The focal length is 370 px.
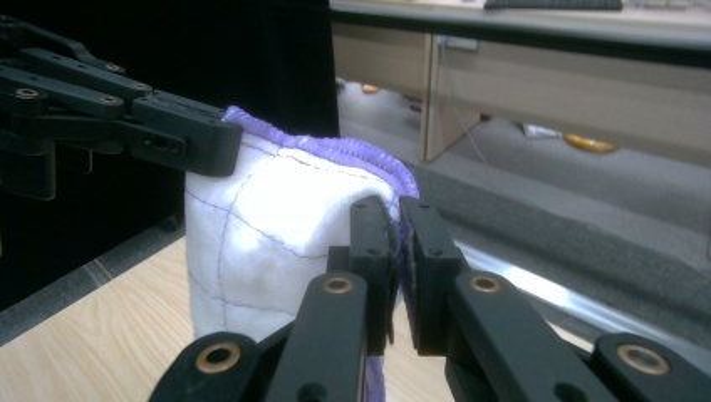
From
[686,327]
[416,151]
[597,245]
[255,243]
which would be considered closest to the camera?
[255,243]

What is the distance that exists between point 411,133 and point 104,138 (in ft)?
6.723

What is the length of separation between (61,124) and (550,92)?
59.48 inches

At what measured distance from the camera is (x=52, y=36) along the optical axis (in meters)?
0.160

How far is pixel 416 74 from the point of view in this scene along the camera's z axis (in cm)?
165.7

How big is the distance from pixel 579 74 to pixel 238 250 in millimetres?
1454

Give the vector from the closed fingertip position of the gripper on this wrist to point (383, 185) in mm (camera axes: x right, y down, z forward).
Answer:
(0, -12, 5)

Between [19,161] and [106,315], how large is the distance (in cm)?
44.8

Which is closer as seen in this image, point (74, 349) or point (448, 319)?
point (448, 319)

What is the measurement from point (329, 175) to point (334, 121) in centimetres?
139.1

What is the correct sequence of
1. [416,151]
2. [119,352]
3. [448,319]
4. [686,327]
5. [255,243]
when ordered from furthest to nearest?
[416,151] → [686,327] → [119,352] → [255,243] → [448,319]

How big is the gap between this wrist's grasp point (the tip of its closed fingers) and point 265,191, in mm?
45

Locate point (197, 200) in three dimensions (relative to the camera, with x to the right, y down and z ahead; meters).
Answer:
(-0.059, 0.000, 0.136)

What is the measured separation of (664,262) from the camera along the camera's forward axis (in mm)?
1269

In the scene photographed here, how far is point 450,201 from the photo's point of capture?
1602mm

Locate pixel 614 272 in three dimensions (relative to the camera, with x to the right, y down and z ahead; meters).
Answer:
(0.899, 0.247, 1.252)

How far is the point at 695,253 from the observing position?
4.232 ft

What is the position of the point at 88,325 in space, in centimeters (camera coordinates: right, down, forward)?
(-34.9, 16.4, 47.3)

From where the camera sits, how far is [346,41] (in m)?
1.816

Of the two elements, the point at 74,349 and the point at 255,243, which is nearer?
the point at 255,243

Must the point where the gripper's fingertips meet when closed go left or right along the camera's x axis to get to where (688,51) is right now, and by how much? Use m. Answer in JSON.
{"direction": "right", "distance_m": 0.639}

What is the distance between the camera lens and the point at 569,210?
4.945 ft

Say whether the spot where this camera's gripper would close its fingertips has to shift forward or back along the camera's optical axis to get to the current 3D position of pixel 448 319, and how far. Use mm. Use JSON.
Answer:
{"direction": "back", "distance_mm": 36}

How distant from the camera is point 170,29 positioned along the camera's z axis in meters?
1.115

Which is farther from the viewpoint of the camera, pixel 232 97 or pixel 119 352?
pixel 232 97

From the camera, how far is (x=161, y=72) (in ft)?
3.764

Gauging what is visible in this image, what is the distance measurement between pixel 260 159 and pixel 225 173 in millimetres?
15
